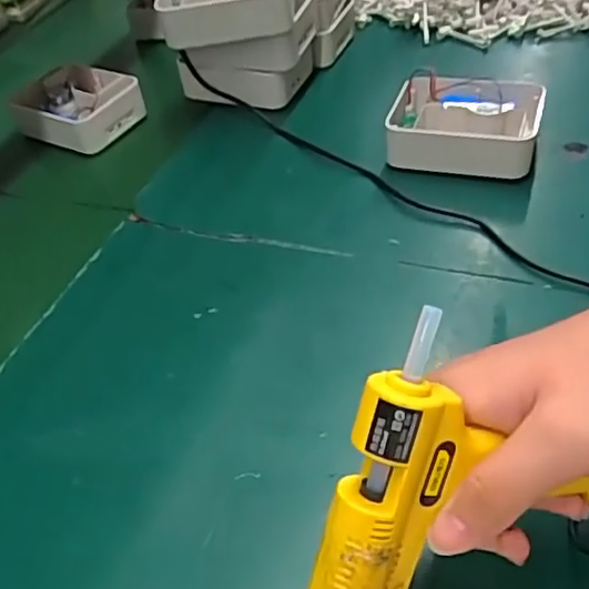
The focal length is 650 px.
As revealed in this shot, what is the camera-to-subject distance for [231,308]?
50.0cm

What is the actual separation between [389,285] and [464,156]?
5.78 inches

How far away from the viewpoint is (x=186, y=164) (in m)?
0.69

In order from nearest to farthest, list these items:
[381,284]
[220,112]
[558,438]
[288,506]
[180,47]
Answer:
[558,438]
[288,506]
[381,284]
[180,47]
[220,112]

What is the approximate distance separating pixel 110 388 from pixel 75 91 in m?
0.42

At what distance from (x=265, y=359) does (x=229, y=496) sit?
4.39 inches

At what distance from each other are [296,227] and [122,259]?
15.1 cm

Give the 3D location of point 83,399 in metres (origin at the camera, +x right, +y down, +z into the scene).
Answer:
(-0.146, 0.073, 0.446)

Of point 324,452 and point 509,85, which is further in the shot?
point 509,85

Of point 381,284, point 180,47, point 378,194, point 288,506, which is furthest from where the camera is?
point 180,47

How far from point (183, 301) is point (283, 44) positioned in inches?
11.49

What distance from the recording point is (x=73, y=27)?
1050 millimetres

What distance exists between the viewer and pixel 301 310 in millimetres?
491

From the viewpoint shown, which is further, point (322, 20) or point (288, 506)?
point (322, 20)

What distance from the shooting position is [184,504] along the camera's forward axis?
1.242ft

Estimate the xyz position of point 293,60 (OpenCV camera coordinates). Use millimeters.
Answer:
(-1, -231, 665)

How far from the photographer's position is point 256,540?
0.36 meters

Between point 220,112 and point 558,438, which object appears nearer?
point 558,438

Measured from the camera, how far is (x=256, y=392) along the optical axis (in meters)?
0.44

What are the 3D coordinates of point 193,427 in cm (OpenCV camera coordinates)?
(-6.6, 8.7, 41.8)

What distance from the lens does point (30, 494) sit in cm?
39.9

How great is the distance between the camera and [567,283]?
476 millimetres

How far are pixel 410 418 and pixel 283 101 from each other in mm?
532
